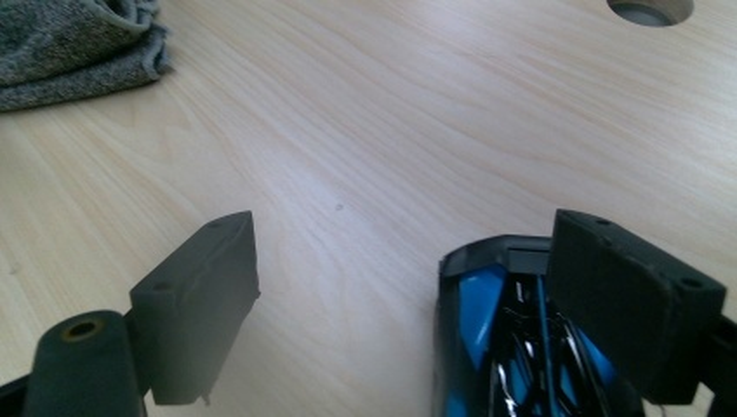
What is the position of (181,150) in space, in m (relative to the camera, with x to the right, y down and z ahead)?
(-0.105, -0.033, 0.213)

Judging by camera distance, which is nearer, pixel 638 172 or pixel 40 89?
pixel 638 172

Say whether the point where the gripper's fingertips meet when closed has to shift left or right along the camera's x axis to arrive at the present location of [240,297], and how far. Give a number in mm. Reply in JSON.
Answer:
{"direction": "left", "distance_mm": 37}

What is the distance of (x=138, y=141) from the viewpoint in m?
0.22

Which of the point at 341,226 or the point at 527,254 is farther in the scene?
the point at 341,226

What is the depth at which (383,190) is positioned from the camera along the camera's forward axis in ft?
0.62

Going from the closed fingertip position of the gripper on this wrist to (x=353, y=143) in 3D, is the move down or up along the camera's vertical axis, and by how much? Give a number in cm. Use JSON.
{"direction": "up", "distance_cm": 4.2}

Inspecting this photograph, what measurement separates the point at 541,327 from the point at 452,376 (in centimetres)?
3.3

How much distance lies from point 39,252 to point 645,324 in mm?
247

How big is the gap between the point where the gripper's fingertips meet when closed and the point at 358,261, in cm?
6.5

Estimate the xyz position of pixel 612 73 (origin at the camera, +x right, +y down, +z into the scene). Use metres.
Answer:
(0.139, -0.077, 0.214)

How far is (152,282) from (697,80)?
27.2 cm

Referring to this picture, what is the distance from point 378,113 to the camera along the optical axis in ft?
0.70

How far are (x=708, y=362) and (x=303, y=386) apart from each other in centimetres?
12.9

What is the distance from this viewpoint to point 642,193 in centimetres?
17.8

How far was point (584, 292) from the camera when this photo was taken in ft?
0.27

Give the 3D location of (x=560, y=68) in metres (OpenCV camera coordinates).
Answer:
(0.112, -0.081, 0.219)

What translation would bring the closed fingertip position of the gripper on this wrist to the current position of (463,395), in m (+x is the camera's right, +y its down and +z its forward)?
(0.022, 0.053, 0.007)

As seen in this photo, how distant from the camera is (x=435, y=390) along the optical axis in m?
0.14

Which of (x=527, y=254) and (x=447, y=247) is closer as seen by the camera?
(x=527, y=254)

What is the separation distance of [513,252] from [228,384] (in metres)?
0.12

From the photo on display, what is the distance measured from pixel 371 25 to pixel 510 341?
0.21 meters

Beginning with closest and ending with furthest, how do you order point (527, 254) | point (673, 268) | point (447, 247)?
point (673, 268), point (527, 254), point (447, 247)

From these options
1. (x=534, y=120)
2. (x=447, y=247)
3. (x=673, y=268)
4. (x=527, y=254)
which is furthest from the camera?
(x=534, y=120)

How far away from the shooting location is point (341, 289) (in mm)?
168

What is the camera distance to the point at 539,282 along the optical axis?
0.422 feet

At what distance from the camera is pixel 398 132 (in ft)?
0.68
